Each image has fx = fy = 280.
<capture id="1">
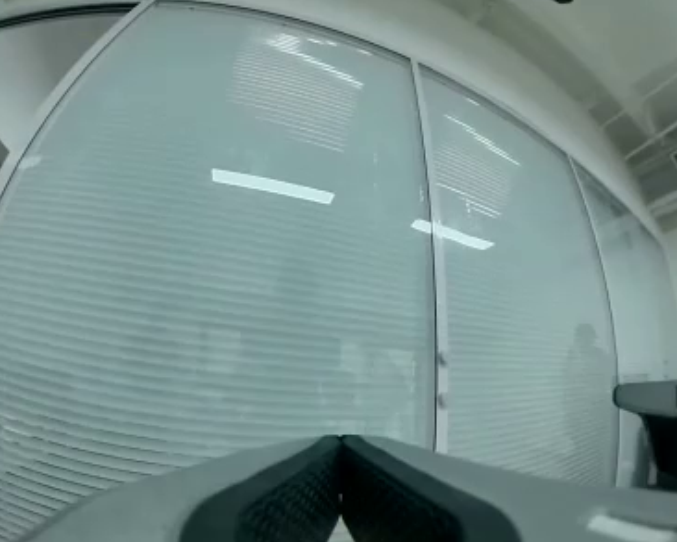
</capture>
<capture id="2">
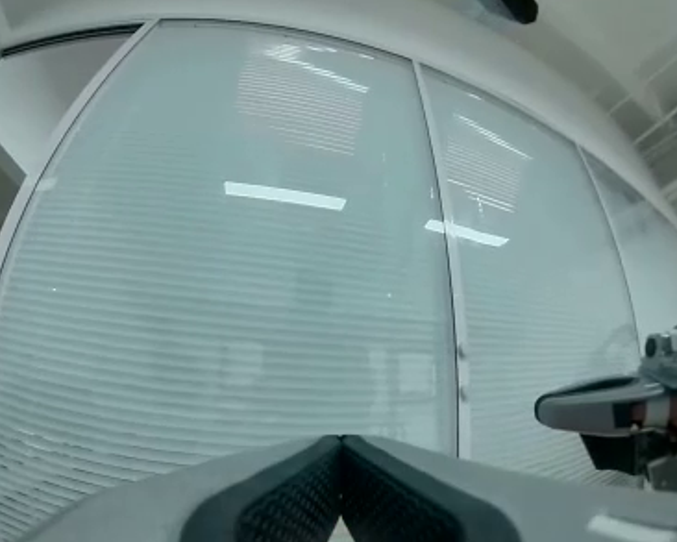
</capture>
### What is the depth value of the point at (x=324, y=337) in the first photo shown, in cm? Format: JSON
{"value_cm": 54.1}

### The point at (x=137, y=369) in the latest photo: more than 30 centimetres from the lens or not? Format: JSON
{"value": true}

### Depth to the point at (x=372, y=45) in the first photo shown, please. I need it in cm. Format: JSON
{"value_cm": 94.3}

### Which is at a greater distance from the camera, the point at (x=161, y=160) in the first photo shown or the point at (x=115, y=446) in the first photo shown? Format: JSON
{"value": "point at (x=161, y=160) in the first photo shown"}

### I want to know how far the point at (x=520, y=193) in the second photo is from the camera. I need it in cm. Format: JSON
{"value_cm": 87.6}

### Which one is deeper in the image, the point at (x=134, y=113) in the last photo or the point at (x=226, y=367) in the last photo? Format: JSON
{"value": "point at (x=134, y=113) in the last photo"}

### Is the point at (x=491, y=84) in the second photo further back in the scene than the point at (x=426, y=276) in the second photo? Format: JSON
{"value": true}

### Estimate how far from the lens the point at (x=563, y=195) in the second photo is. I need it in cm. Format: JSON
{"value_cm": 97.1}

